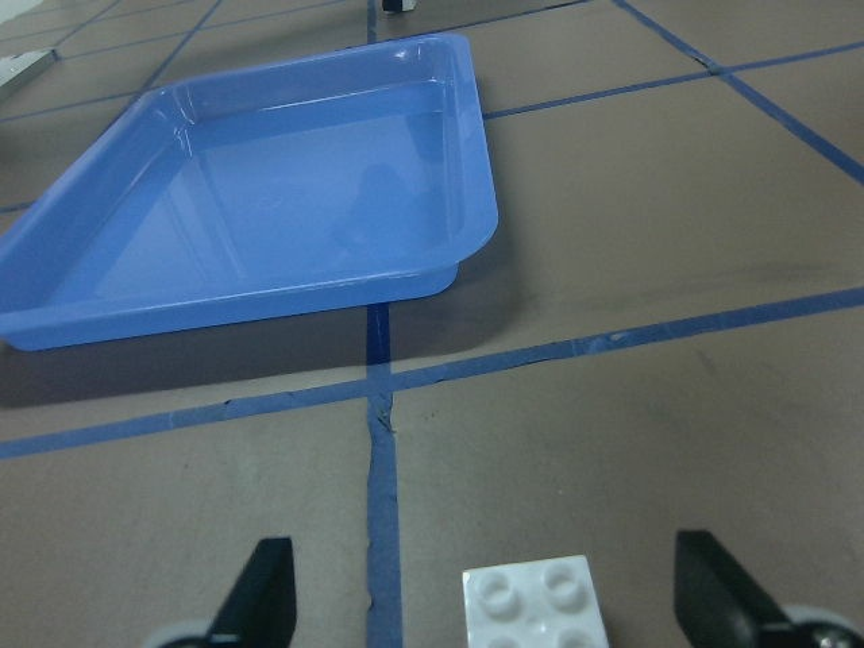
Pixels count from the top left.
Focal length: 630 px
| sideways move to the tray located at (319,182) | 0.086 m left |
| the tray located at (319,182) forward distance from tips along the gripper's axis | 0.253 m |
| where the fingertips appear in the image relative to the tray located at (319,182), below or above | below |
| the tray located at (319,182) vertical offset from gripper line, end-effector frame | 0.120 m up |
